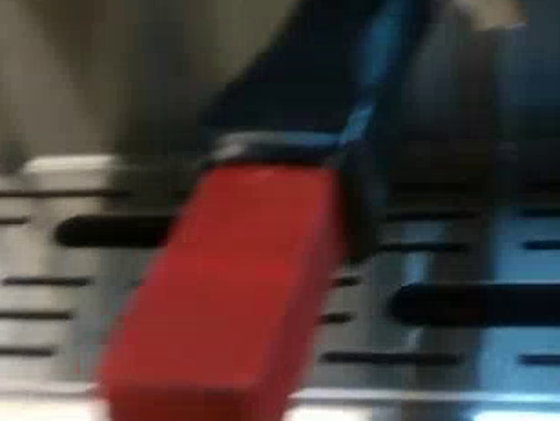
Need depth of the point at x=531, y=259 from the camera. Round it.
It's roughly 30 cm from the lens.
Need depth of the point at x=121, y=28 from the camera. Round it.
36 cm.
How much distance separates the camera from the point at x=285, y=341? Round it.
It's about 14 cm away.
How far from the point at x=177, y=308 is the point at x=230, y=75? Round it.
roughly 22 cm
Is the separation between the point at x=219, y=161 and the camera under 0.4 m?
Yes.
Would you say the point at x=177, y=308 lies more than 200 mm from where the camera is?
No.
